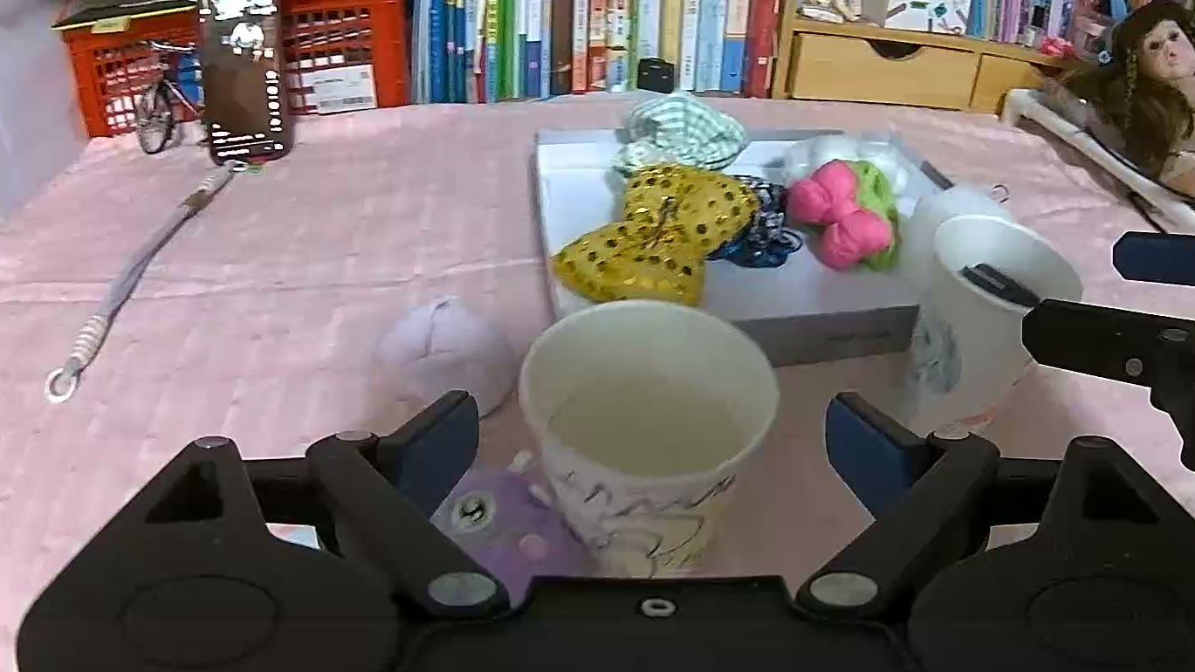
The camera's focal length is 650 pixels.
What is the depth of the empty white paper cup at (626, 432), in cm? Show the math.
Physical size ≈ 8.1 cm
Endpoints: (572, 529), (695, 309)
Size in the image = √((695 - 572)² + (529 - 309)²) = 252 px
Distance from the camera = focal length · physical size / size in the image = 650 · 8.1 / 252 = 20.9 cm
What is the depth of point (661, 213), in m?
0.358
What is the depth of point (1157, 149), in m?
0.496
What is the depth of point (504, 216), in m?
0.420
